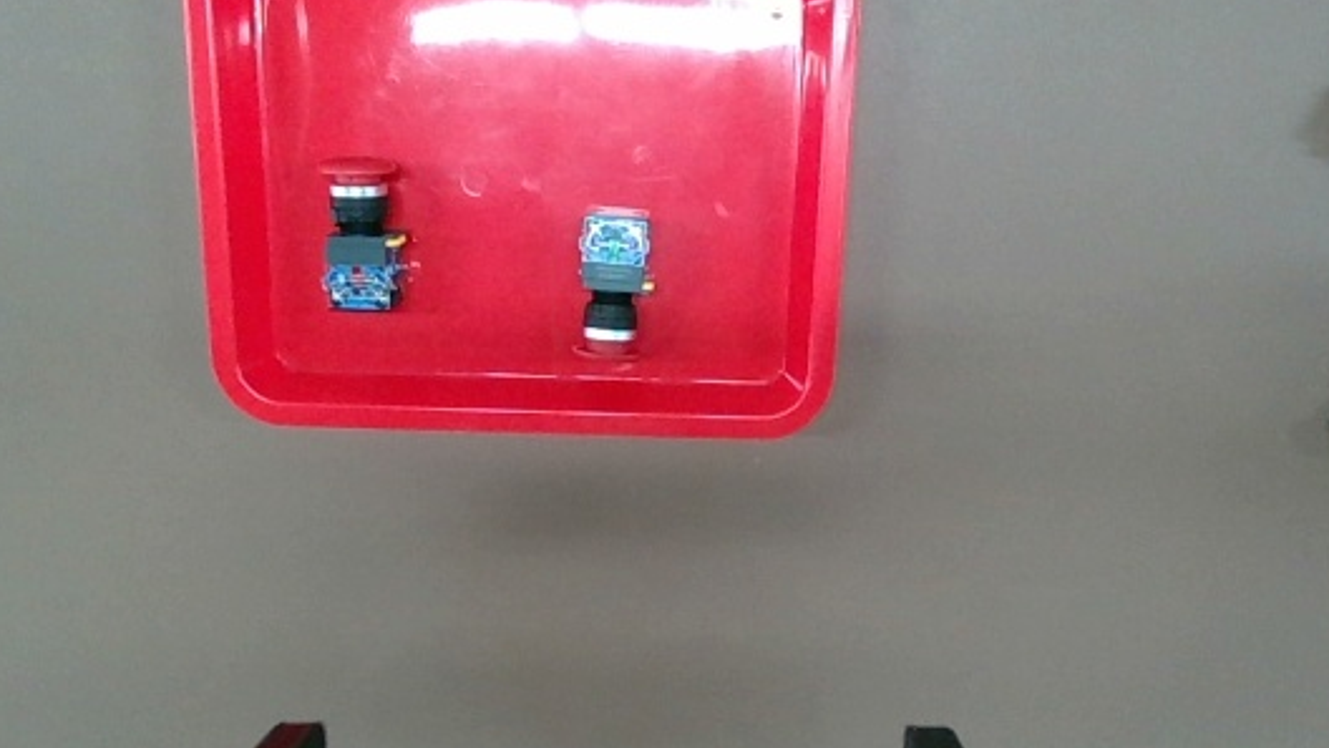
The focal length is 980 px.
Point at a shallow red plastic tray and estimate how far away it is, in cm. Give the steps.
Position in the image: (552, 66)
Endpoints: (200, 158), (844, 181)
Span in pixels = √((844 - 200)² + (181 - 158)²) = 644 px
Real span ≈ 32.9 cm
Depth = focal length × real span / span in pixels = 980 × 32.9 / 644 = 50.1 cm
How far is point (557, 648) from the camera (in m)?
0.589
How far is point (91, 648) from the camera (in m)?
0.580
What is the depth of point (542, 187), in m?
0.526
